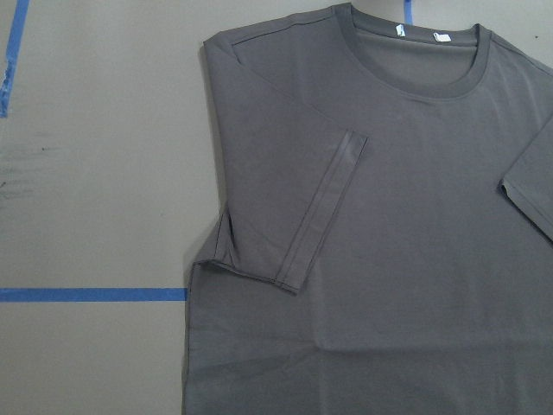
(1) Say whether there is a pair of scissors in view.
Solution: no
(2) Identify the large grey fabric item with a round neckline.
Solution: It is a short-sleeved T-shirt.
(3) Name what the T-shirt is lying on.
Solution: a flat, pale surface
(4) Where along the depth axis is the spot seen at (95,172), counting from the camera? I need it in centimetres. A rough figure will do. Answer in JSON.
Solution: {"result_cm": 33}
(5) The point at (89,175) and the point at (207,41): which one is nearer to the camera? Answer in JSON.
Solution: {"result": "point at (89,175)"}
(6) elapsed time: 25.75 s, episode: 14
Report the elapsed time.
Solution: 25.75 s
